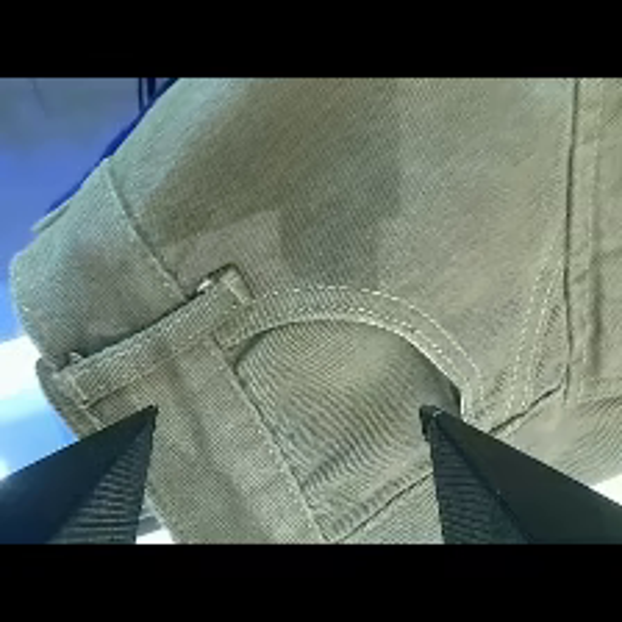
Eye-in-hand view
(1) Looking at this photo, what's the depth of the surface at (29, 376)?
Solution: Around 25 cm.
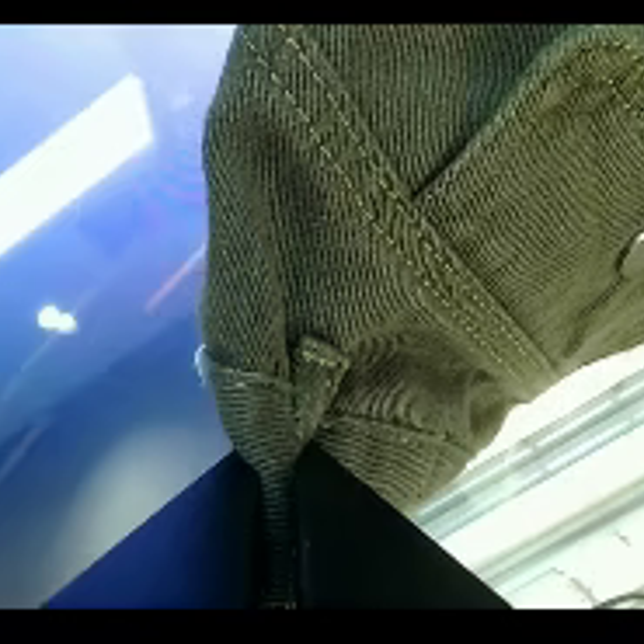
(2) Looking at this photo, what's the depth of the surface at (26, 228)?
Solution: Around 24 cm.
